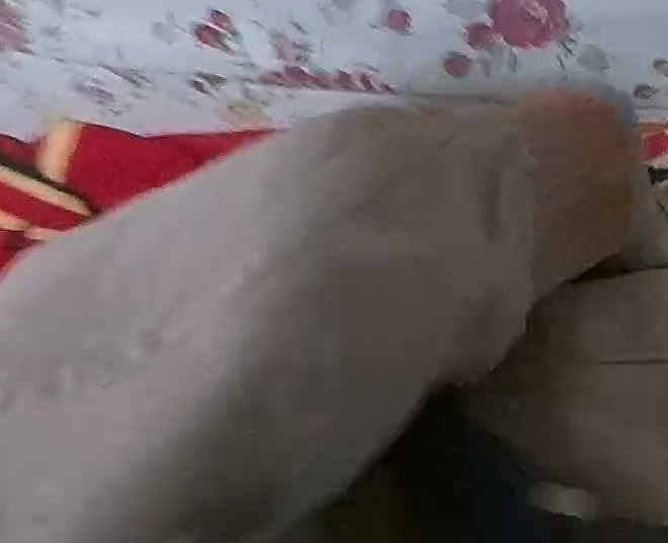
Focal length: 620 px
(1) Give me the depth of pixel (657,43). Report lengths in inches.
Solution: 6.4 inches
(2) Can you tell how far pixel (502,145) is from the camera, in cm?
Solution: 11.0 centimeters
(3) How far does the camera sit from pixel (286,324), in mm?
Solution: 84 millimeters
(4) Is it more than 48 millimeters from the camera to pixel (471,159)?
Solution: yep
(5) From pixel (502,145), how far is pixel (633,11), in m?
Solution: 0.093 meters
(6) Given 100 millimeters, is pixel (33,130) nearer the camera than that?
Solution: nope
